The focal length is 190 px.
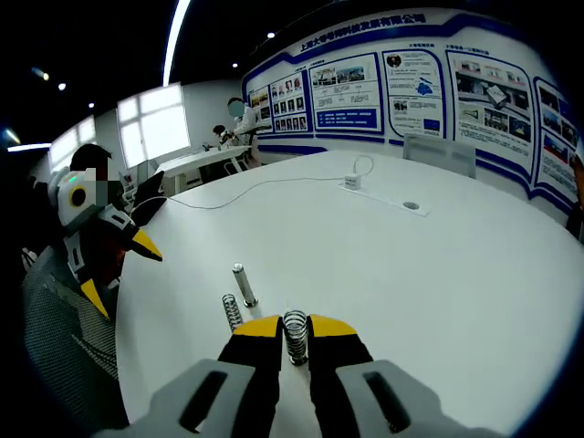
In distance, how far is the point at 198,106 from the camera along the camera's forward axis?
11.475ft

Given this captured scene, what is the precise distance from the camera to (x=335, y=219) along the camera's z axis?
36.6 cm

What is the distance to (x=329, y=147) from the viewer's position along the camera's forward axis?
2.72 metres

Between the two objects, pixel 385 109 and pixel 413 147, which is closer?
pixel 413 147

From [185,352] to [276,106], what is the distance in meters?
3.94

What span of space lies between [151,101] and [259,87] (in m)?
2.55

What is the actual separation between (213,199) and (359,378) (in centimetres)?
58.5

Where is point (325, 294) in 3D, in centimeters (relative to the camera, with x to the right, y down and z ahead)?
(3.5, 8.1, 21.4)

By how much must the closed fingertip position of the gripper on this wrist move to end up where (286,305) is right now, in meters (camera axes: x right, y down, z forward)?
(-0.015, 0.029, 0.081)

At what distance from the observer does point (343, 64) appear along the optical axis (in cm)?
178.8

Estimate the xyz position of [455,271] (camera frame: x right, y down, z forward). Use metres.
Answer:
(0.233, 0.067, 0.202)

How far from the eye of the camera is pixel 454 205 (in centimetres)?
37.2

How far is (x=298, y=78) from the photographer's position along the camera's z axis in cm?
247.6

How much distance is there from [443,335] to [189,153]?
466.4 cm

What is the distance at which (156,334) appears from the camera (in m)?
0.16

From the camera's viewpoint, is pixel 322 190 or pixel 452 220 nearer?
pixel 452 220

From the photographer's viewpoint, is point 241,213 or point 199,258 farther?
point 241,213

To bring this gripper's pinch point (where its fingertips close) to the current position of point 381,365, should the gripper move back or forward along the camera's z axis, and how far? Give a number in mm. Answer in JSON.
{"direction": "back", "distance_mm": 76}

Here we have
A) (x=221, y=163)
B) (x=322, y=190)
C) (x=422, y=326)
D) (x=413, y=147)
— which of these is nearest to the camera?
(x=422, y=326)

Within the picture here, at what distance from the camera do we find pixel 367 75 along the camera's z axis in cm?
164.9

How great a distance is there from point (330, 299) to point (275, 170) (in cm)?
65.2

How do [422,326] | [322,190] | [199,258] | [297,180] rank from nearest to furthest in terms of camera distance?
[422,326]
[199,258]
[322,190]
[297,180]

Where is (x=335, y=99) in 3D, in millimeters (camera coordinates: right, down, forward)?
(547, -1742, 2196)

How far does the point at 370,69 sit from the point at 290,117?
1.79 metres

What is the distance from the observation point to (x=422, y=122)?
1483mm

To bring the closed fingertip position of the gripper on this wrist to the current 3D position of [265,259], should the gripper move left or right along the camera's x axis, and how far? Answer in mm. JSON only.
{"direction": "left", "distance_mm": 48}

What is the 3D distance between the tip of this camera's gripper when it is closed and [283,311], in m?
0.08
